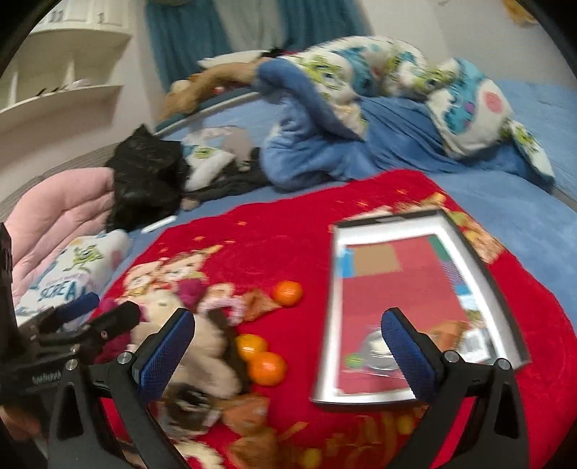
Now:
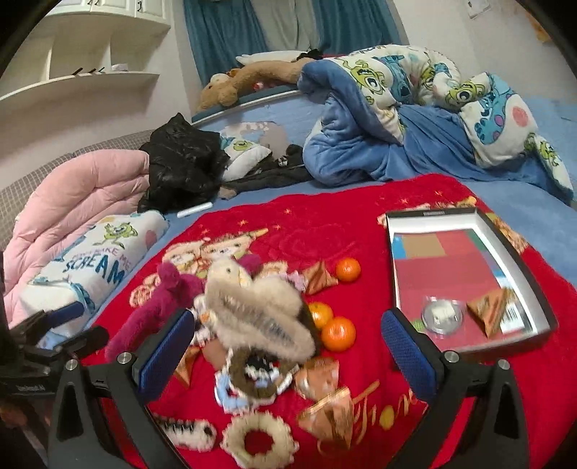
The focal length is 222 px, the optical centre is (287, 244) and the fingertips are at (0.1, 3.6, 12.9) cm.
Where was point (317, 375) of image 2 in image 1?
[237, 413]
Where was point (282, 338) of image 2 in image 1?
[205, 376]
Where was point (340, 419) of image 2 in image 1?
[257, 459]
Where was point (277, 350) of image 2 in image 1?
[203, 387]
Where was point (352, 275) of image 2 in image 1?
[293, 299]
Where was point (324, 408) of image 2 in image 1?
[240, 447]
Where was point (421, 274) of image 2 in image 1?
[369, 295]
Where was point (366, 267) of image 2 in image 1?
[310, 288]
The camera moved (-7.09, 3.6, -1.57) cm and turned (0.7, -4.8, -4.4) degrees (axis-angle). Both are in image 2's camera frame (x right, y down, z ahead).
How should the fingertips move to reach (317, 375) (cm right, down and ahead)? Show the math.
In image 1: (237, 413)
Lens distortion: too large to triangulate
Depth by eye ≈ 16.8 cm
Right of the camera ≈ 2.6 cm
Down from the camera ≈ 11.3 cm
From the fingertips = (right, down, depth) − fingertips = (2.6, 11.3, 16.8) − (0.1, 3.6, 12.9) = (2.5, 7.7, 3.9) cm
Would the fingertips close on that exact spot? no
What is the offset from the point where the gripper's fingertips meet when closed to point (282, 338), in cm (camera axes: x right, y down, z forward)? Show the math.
In image 1: (205, 376)
Lens distortion: too large to triangulate
Depth by eye ≈ 20.2 cm
Right of the camera ≈ -0.5 cm
Down from the camera ≈ 9.1 cm
From the fingertips = (right, down, depth) − fingertips = (-0.5, 9.1, 20.2) − (0.1, 3.6, 12.9) = (-0.6, 5.5, 7.3) cm
Would the fingertips close on that exact spot? no
